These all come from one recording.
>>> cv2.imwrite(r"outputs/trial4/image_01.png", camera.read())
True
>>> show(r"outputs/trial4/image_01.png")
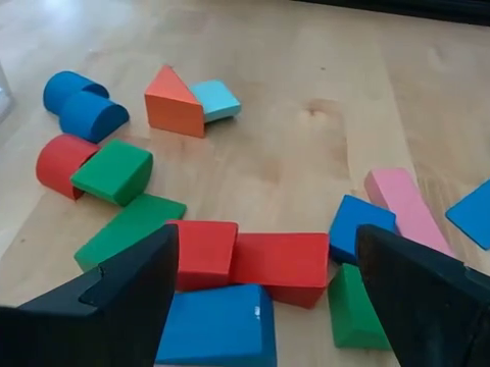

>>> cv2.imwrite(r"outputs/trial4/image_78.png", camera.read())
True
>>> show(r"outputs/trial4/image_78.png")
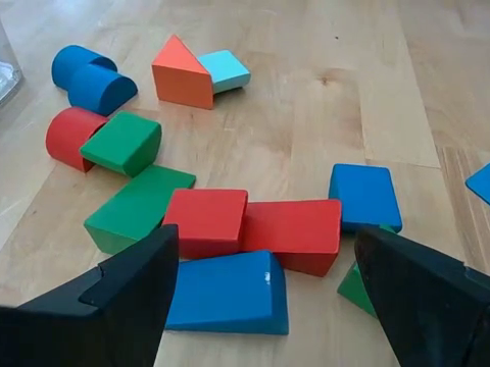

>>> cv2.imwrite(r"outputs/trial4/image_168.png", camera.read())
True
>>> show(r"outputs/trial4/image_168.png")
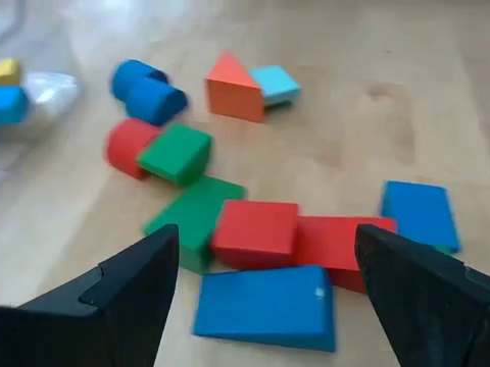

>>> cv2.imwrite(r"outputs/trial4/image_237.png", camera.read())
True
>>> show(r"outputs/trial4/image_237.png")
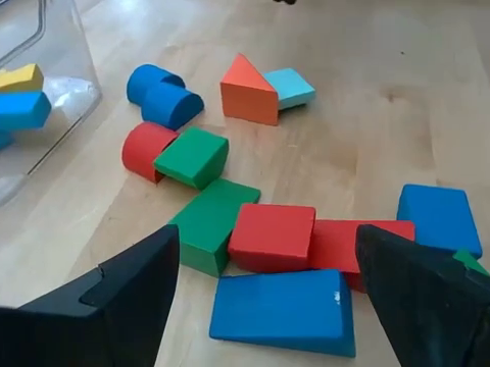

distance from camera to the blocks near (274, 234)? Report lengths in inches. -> 6.1 inches.
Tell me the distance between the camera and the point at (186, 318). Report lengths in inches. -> It's 6.0 inches away.
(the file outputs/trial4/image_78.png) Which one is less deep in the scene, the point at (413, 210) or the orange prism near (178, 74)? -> Pretty sure it's the point at (413, 210).
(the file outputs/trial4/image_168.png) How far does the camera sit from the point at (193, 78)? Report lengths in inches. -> Looks like 10.9 inches.
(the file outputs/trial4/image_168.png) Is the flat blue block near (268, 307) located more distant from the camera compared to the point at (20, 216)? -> no
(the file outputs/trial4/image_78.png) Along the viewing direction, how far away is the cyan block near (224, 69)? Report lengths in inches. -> About 9.2 inches from the camera.
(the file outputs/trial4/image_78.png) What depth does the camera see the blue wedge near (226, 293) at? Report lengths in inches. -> Its depth is about 5.3 inches.
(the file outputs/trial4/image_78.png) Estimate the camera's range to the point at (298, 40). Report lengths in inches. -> Looks like 11.7 inches.
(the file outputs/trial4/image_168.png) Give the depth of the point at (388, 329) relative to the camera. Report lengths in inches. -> Roughly 3.5 inches.
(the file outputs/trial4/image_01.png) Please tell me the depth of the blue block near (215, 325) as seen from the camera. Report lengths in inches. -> It's roughly 5.4 inches from the lens.
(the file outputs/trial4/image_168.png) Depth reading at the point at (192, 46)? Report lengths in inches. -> Around 12.3 inches.
